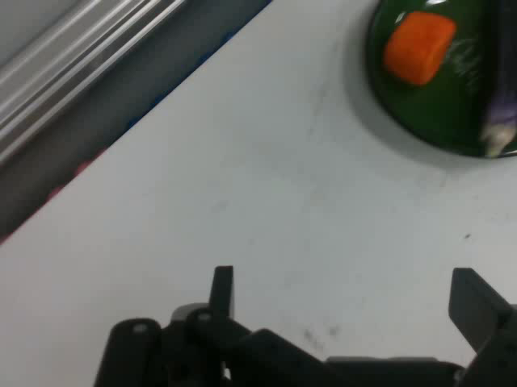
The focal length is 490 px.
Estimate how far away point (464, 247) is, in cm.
45.0
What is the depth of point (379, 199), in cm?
46.9
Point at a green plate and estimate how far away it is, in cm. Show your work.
Pixel: (442, 112)
Edge pixels: (369, 78), (488, 78)
Apparent size = 488 − 369 = 119 px
Actual size ≈ 11.1 cm
Depth = focal length × actual size / apparent size = 490 × 11.1 / 119 = 45.7 cm
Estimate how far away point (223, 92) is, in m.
0.511
